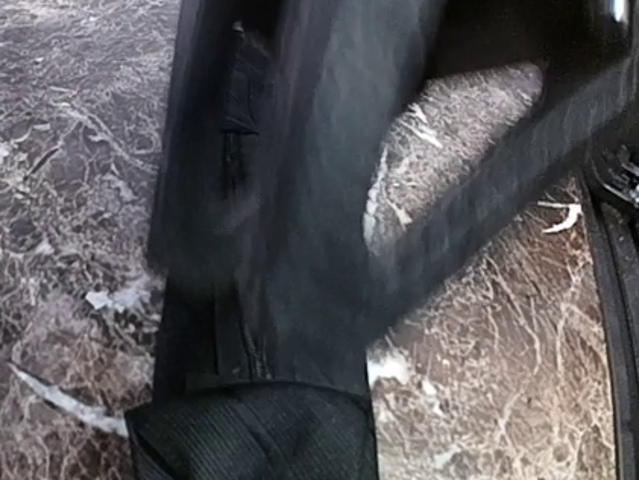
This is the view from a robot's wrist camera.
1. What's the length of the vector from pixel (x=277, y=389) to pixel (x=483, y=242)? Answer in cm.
I get 4.6 cm.
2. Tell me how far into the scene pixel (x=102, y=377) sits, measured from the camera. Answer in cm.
11.7 cm, roughly.
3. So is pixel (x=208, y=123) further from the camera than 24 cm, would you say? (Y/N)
N.
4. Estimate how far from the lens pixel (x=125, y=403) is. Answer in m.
0.115 m.
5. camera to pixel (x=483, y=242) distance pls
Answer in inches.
About 2.7 in from the camera.
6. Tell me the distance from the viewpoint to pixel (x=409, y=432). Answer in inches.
Roughly 5.4 in from the viewpoint.
